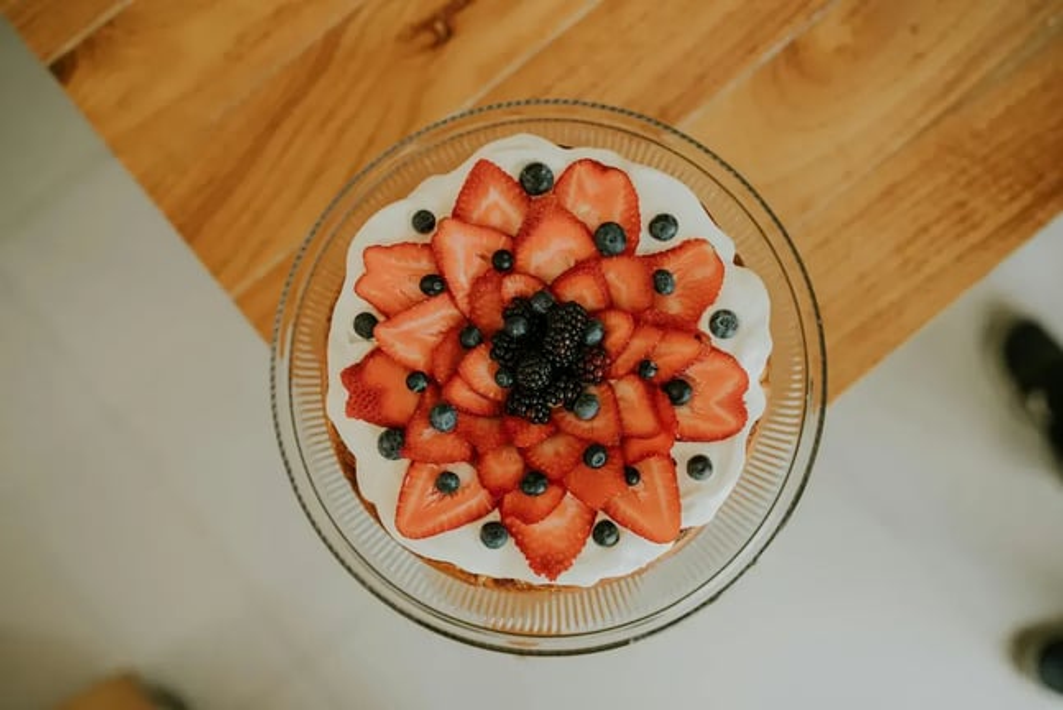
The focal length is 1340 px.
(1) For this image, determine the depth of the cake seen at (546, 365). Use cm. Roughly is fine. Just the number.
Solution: 64
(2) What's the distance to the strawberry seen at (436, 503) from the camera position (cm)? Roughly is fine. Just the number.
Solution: 69
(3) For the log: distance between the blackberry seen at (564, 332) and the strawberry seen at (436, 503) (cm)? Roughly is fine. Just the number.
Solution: 12
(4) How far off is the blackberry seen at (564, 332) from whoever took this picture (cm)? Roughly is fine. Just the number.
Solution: 64
